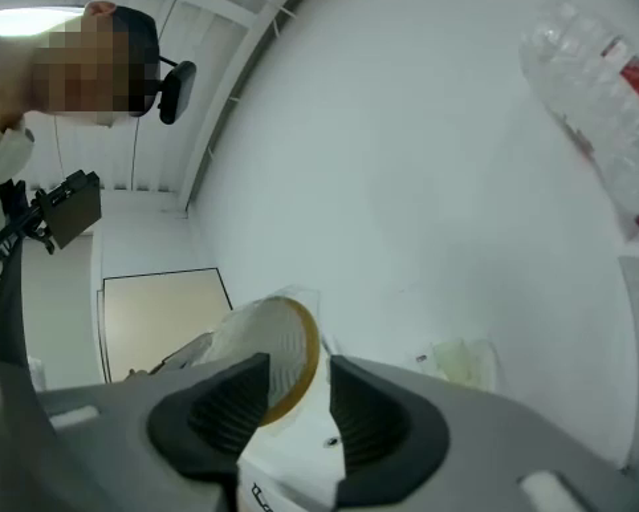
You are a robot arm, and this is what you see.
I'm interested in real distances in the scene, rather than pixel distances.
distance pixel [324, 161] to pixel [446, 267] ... 579 mm
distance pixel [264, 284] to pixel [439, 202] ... 913 mm
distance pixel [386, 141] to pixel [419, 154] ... 122 mm
